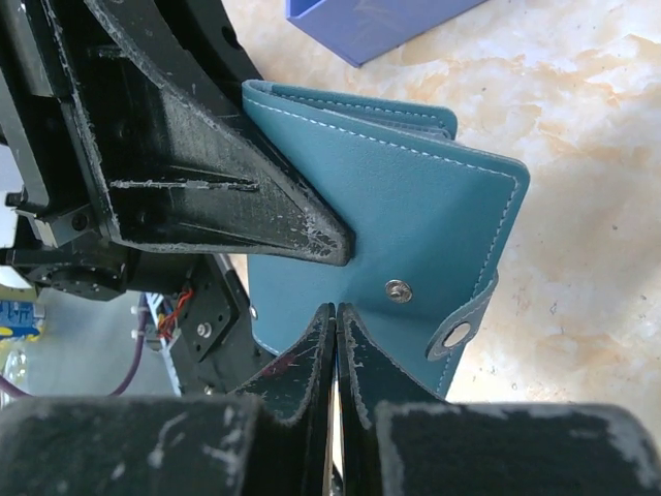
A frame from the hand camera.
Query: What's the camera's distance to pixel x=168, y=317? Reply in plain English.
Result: 44.2 cm.
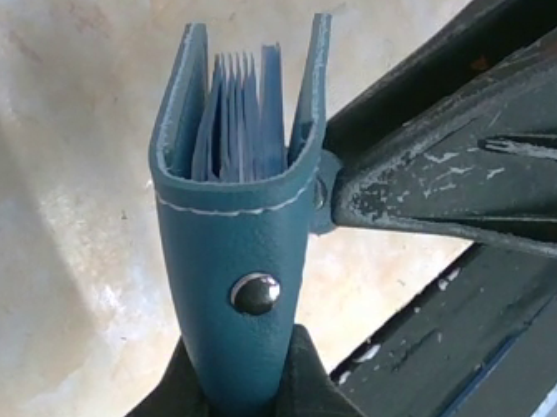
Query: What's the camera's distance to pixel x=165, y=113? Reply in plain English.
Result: 10.4 cm.
